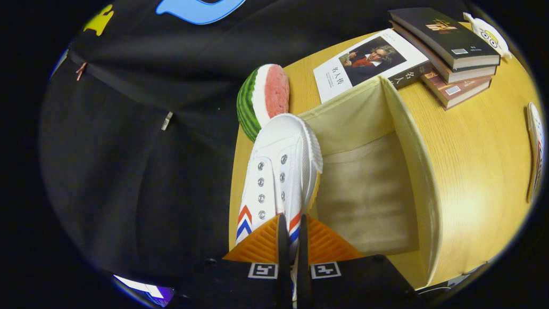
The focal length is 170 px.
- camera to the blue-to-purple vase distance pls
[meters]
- There isn't a blue-to-purple vase in this view.
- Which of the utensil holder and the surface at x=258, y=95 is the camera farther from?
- I can't answer that: there isn't a utensil holder in the photo.
- Is the watermelon-slice toy more than 0.2 metres from where the picture was taken? True or false?
- true
- Tell me the distance from the viewpoint to the white book. [meters]
- It's roughly 0.296 metres from the lens.
- Quick one: depth of the white canvas shoe? [meters]
- 0.152 metres or so.
- Guess how far the surface at x=248, y=151 is from the lens. [meters]
- Its depth is about 0.595 metres.
